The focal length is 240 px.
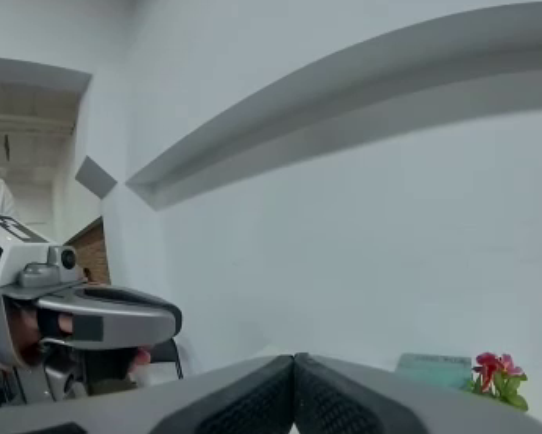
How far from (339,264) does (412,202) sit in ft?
0.788

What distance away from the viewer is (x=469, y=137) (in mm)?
399

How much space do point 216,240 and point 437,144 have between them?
773 millimetres

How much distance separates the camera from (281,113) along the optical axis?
26.50 inches

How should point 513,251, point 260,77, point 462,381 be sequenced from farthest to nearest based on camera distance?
point 260,77 → point 513,251 → point 462,381

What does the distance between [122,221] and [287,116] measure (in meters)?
0.960

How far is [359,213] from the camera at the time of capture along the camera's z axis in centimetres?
55.9

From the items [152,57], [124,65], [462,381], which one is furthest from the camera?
[124,65]

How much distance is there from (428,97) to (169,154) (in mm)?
841

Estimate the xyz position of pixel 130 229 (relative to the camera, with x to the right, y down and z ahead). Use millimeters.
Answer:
(-717, 54, 1136)

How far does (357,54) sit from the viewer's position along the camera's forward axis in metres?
0.423

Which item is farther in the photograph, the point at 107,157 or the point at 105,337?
the point at 107,157

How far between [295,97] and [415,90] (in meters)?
0.298

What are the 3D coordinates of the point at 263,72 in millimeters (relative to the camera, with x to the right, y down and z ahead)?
(-22, -345, 531)

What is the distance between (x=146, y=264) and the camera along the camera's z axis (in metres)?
1.153

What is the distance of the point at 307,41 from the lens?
45.7cm

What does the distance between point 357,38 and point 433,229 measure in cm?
42.6

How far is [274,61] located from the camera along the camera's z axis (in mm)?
511

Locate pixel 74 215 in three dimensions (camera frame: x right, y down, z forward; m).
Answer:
(-2.361, -0.064, 2.463)

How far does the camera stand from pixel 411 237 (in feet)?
1.582

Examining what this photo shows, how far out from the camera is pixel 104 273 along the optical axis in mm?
2257

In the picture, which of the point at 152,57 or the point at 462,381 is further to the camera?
the point at 152,57

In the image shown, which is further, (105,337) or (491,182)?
(491,182)
